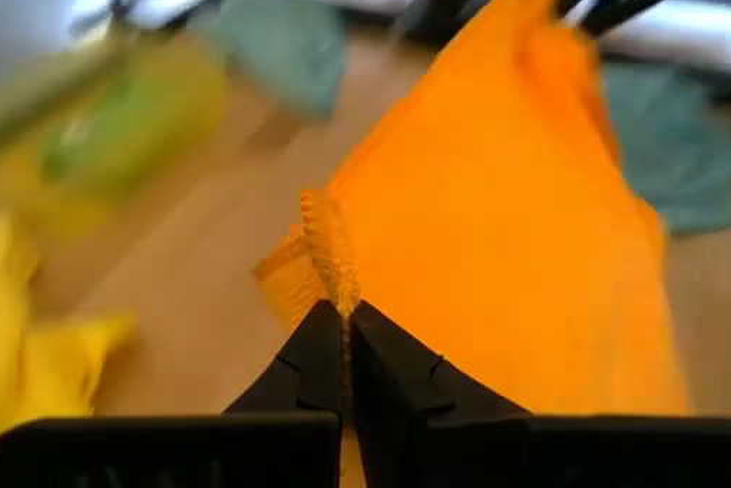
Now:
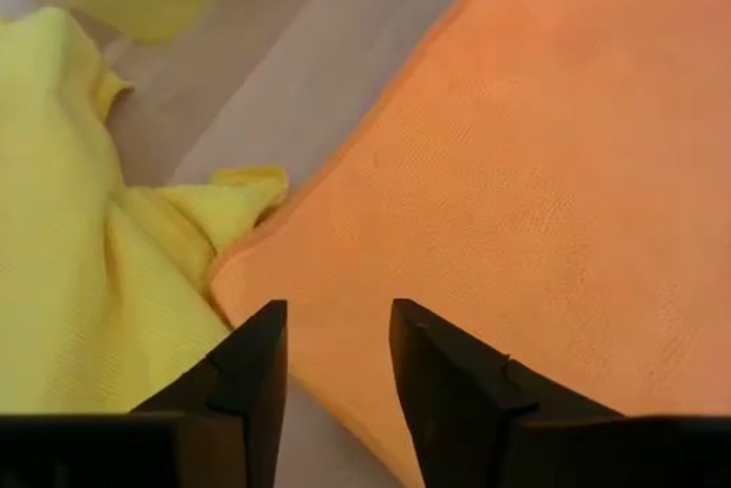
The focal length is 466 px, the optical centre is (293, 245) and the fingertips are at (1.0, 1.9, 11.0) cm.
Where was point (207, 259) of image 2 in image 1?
[82, 380]
